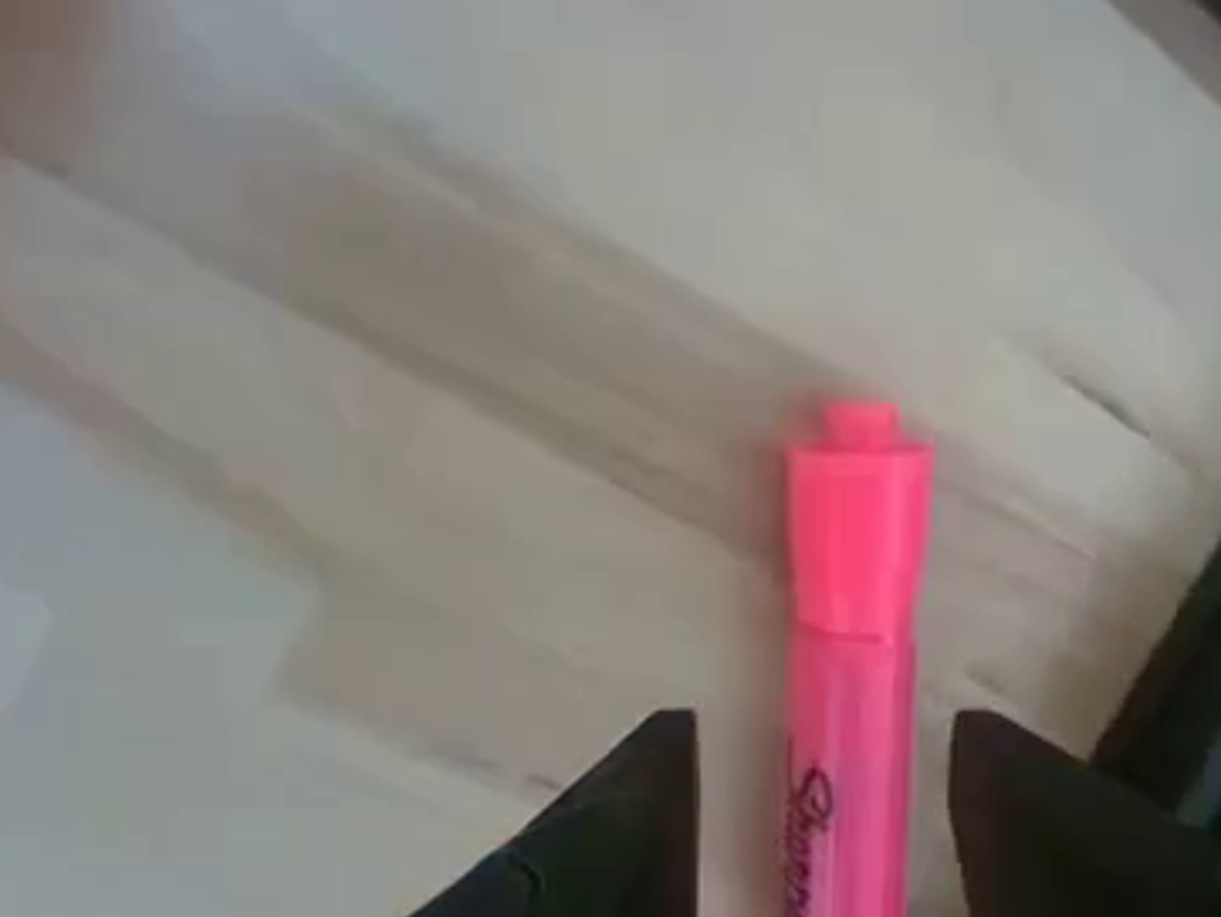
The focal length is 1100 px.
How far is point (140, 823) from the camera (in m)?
0.14
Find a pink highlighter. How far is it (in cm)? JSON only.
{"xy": [857, 472], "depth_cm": 14.2}
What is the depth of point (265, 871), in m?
0.14
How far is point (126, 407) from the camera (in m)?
0.12
